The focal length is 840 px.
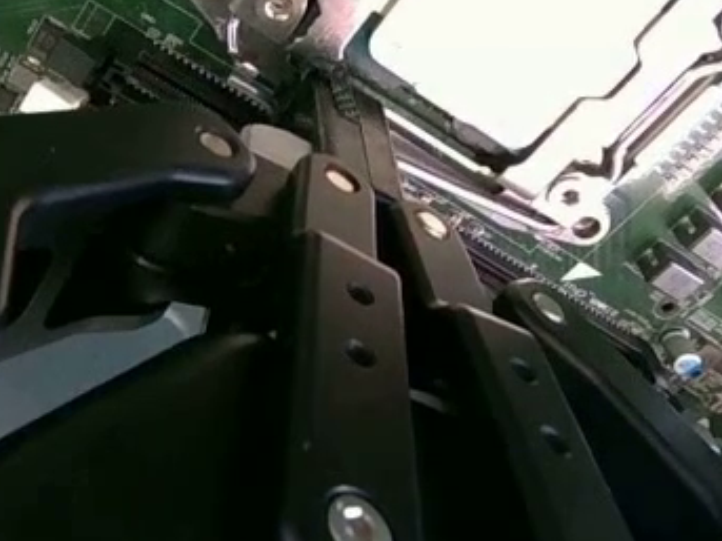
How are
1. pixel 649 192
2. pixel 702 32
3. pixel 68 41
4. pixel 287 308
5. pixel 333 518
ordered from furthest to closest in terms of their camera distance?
pixel 649 192, pixel 702 32, pixel 68 41, pixel 287 308, pixel 333 518

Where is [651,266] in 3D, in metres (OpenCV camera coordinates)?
(0.062, -0.001, 0.187)

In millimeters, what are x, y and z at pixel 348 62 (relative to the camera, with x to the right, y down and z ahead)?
(-2, -38, 150)

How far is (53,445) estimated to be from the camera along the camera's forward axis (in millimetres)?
69

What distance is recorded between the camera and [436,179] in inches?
6.70

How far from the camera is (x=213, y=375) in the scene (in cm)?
8.5

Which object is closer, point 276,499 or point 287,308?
point 276,499

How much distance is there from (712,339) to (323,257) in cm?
14.0

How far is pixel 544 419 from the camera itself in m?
0.09

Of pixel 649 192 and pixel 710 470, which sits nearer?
pixel 710 470

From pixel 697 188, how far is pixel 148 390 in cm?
13.8

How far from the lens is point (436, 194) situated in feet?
0.57

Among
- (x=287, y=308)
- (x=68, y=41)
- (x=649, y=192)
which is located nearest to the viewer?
(x=287, y=308)

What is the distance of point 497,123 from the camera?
0.515 ft

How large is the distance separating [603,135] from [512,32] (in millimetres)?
30

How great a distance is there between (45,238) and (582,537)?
0.203 feet

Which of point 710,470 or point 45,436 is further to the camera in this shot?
point 710,470

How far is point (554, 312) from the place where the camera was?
12.7 cm

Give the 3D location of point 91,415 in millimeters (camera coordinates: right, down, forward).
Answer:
(-24, 13, 73)

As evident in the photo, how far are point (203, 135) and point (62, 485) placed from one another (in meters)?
0.06

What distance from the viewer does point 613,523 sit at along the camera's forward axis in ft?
0.27

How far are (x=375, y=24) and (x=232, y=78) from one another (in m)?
0.03

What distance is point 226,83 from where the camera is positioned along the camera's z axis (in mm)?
156
